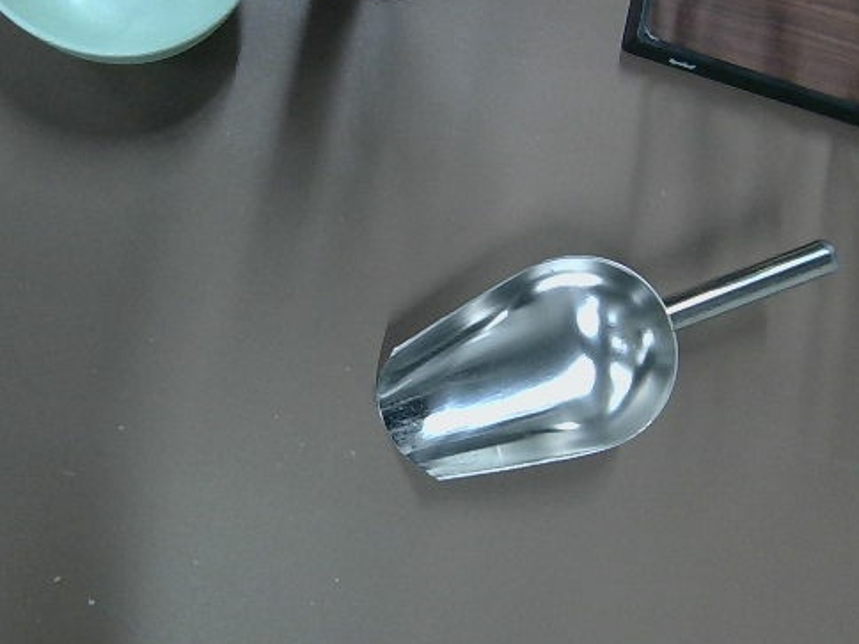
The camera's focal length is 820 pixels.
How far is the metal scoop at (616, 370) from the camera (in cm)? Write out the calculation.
Real span ~ 9.2 cm
Edge pixels: (588, 258), (633, 437)
Apparent span = sqrt((633 - 588)**2 + (437 - 258)**2) = 185 px
Distance from the camera = focal length * real span / apparent span = 820 * 9.2 / 185 = 40.8 cm
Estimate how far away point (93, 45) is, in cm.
39.4
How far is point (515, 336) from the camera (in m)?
0.413
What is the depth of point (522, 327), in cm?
41.3
